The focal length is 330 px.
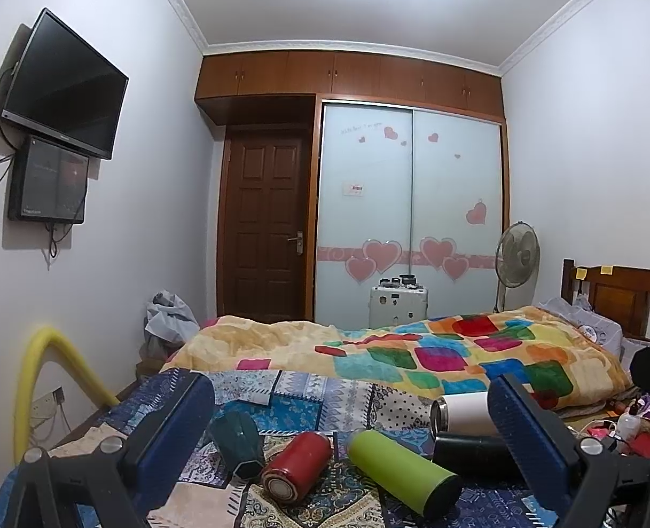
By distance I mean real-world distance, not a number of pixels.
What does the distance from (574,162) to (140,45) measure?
2.629 metres

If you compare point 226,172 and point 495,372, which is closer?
point 495,372

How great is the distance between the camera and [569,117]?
1461 mm

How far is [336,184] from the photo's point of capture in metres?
2.383

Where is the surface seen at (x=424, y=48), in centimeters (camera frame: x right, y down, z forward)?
(76.9, -178.6, 218.9)

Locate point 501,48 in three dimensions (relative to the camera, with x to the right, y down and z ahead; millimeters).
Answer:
(1346, -1745, 1911)

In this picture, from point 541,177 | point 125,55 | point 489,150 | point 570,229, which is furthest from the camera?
point 489,150

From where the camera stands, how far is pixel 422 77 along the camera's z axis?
2280 millimetres

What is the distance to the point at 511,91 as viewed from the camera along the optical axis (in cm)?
211.0

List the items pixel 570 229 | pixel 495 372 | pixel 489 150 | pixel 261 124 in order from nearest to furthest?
pixel 495 372 < pixel 570 229 < pixel 489 150 < pixel 261 124

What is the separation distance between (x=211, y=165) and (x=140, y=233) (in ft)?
4.620

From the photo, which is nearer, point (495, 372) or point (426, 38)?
point (495, 372)

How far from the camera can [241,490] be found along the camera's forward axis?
34.3 centimetres

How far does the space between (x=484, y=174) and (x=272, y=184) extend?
1.872 meters

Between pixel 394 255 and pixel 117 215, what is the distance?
186.6 centimetres

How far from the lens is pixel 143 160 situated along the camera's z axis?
1697 millimetres

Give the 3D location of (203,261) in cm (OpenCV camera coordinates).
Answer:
(-112.3, -3.4, 288.6)

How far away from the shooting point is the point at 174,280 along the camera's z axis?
2266mm

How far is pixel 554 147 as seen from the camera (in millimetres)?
1662

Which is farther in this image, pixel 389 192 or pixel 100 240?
pixel 389 192

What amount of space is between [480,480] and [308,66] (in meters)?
2.722

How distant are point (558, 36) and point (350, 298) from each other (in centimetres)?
247.0

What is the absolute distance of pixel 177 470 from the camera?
0.075 metres
